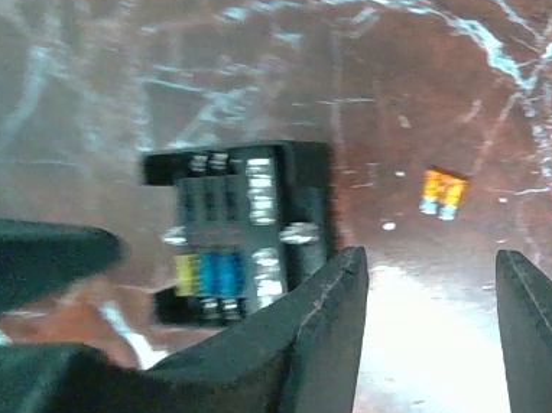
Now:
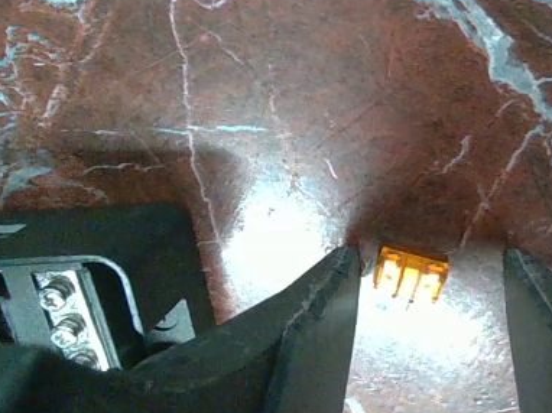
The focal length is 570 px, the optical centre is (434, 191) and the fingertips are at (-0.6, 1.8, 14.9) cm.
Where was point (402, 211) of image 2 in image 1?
[442, 147]
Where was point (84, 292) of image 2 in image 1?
[271, 171]
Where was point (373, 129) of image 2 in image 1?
[427, 97]
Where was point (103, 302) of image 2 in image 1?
[278, 173]
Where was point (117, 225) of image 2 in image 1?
[292, 141]
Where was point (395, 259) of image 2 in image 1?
[436, 178]
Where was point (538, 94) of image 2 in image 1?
[517, 73]
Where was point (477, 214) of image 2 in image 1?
[484, 148]
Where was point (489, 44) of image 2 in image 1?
[489, 46]
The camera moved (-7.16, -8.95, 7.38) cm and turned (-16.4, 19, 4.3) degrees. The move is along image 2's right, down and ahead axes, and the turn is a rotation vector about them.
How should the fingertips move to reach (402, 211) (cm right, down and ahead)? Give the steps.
In image 1: (442, 147)
Lens distortion: small
Corrected for the turn = (442, 147) rotated by (16.4, -19, -4.3) degrees = (228, -27)
Shift in y = -27 - 211 = -238 px
Pixels from centre = -27 - 191 = -218 px
Depth = (focal length · move down - pixels from centre · move ahead) / shift = (570 · (-8.95) - (-218) · 7.38) / (-238) = (-5101.5 - (-1608.84)) / (-238) = -3492.66 / (-238) = 14.7 cm
Right of the camera = (x - centre x) · depth / focal length = (402 - 434) · 14.7 / 570 = -0.8 cm
Down from the camera = (y - centre y) · depth / focal length = (211 - 191) · 14.7 / 570 = 0.5 cm
Offset = (right, down, depth) - fingertips = (-0.8, 0.5, 14.7) - (-0.6, 1.8, 14.9) = (-0.2, -1.3, -0.2) cm
Between the fingers? maybe
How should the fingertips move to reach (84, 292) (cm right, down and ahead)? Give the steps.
In image 1: (271, 171)
Lens distortion: small
Corrected for the turn = (271, 171) rotated by (16.4, -19, -4.3) degrees = (9, 4)
Shift in y = 4 - 292 = -288 px
Pixels from centre = 4 - 191 = -187 px
Depth = (focal length · move down - pixels from centre · move ahead) / shift = (570 · (-8.95) - (-187) · 7.38) / (-288) = (-5101.5 - (-1380.06)) / (-288) = -3721.44 / (-288) = 12.9 cm
Right of the camera = (x - centre x) · depth / focal length = (84 - 434) · 12.9 / 570 = -7.9 cm
Down from the camera = (y - centre y) · depth / focal length = (292 - 191) · 12.9 / 570 = 2.3 cm
Offset = (right, down, depth) - fingertips = (-7.9, 2.3, 12.9) - (-0.6, 1.8, 14.9) = (-7.3, 0.5, -2.0) cm
Between the fingers? no
